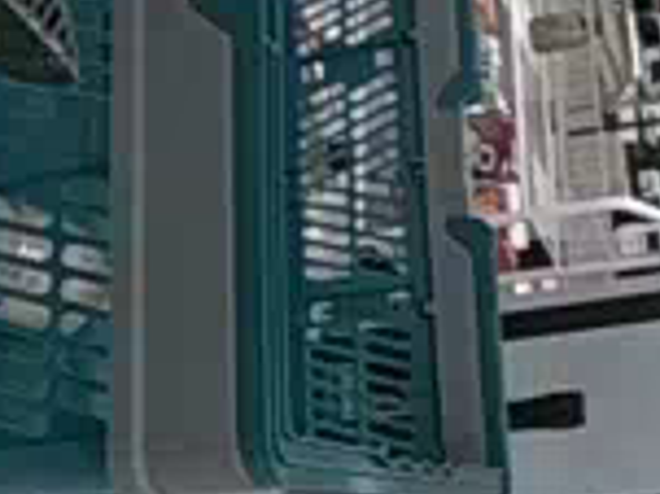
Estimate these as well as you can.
Give me the direct distance from the surface at (89, 404) to the surface at (378, 76). Give it in mm. No need to be exact. Don't use digits. Answer: three hundred eighty-one millimetres
Estimate the distance from the camera to the surface at (325, 229). Give it in mm. No need to be exact. Don't use digits. Answer: six hundred fifty-one millimetres
Is distance camera to the surface at (426, 59) smaller than 500 millimetres? (Y/N) Answer: N
the surface at (378, 76) vs the surface at (496, 408), which is further away Answer: the surface at (378, 76)
How far off is the surface at (260, 255) from whoever took this picture in mm? No need to be exact. Don't use digits. Answer: three hundred twenty-two millimetres
Which is closer to the camera if you compare the surface at (491, 338) and the surface at (89, 404)? Answer: the surface at (89, 404)
